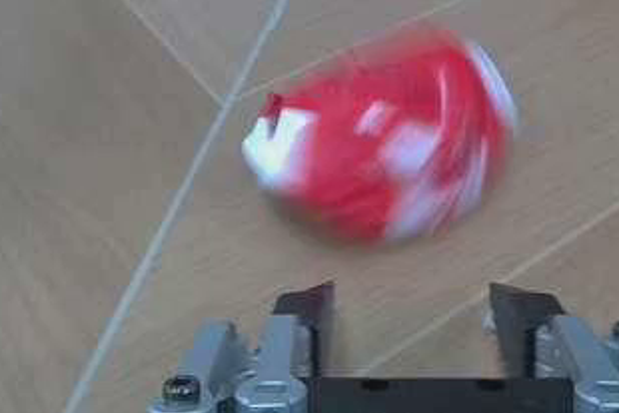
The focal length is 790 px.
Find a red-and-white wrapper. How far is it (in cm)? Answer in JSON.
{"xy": [388, 144], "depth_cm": 24.6}
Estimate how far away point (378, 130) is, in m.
0.25
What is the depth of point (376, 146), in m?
0.25
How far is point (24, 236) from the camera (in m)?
0.28
